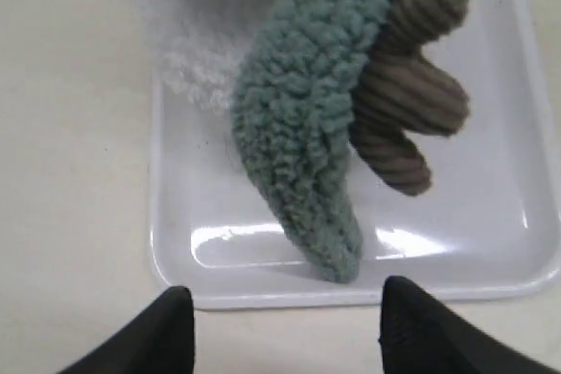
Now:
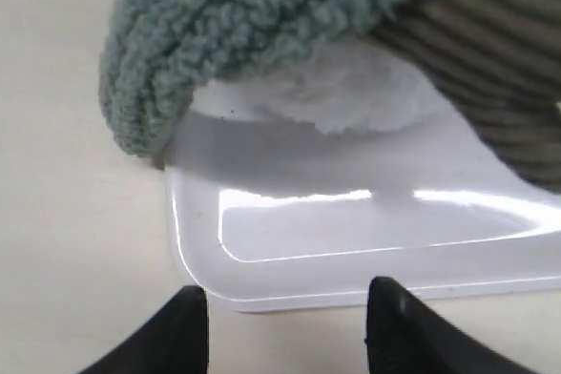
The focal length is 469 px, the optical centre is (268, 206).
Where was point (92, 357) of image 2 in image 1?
[70, 344]
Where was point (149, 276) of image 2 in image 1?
[126, 276]
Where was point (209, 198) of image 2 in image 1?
[183, 213]
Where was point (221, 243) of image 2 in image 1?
[190, 251]
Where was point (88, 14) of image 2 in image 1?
[94, 59]
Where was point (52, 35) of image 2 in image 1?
[63, 74]
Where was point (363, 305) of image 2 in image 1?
[304, 307]
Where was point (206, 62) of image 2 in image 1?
moved
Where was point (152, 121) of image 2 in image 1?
moved
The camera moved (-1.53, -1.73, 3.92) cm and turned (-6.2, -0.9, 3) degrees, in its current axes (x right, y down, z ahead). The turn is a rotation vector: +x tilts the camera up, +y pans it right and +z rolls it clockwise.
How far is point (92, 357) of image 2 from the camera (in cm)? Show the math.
Match in image 1: (70, 344)
Lens distortion: small
With the camera's turn undone = (70, 344) rotated by (6.2, 0.9, -3) degrees = (90, 299)
Shift in y = 299 − 357 = -58 px
Pixels from centre = 299 − 206 = 93 px
Depth = (focal length × move down − pixels from centre × move ahead) ÷ shift = (469 × (-1.73) − 93 × 3.92) ÷ (-58) = (-811.37 − 364.56) ÷ (-58) = -1175.93 ÷ (-58) = 20.3 cm
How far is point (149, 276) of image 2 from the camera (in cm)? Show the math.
Match in image 1: (126, 276)
Lens distortion: small
With the camera's turn undone = (126, 276) rotated by (6.2, 0.9, -3) degrees = (138, 232)
Shift in y = 232 − 276 = -44 px
Pixels from centre = 232 − 206 = 26 px
Depth = (focal length × move down − pixels from centre × move ahead) ÷ shift = (469 × (-1.73) − 26 × 3.92) ÷ (-44) = (-811.37 − 101.92) ÷ (-44) = -913.29 ÷ (-44) = 20.8 cm
